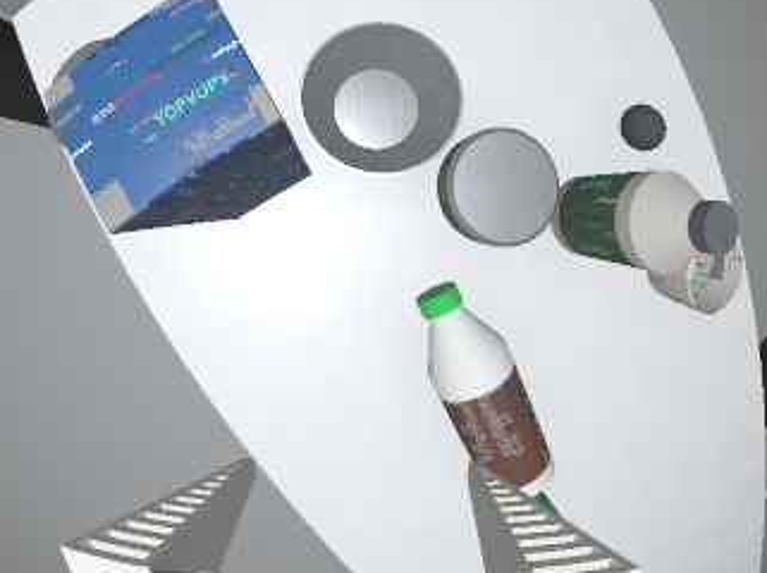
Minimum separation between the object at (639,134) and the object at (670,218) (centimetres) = 3.8
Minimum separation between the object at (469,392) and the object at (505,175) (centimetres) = 3.3
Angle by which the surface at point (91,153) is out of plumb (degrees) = 90
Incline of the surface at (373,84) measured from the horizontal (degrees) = 0
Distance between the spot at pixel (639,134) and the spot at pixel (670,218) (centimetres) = 12.7
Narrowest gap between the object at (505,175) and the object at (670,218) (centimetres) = 1.0
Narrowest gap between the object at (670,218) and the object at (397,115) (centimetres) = 10.0
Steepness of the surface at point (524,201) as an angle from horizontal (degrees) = 0
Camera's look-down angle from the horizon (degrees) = 79
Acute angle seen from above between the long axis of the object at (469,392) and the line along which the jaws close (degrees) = 63
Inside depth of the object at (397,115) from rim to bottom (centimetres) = 3.7
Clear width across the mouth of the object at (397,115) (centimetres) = 10.1
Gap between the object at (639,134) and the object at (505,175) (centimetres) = 8.1
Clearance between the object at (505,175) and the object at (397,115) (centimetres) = 1.2
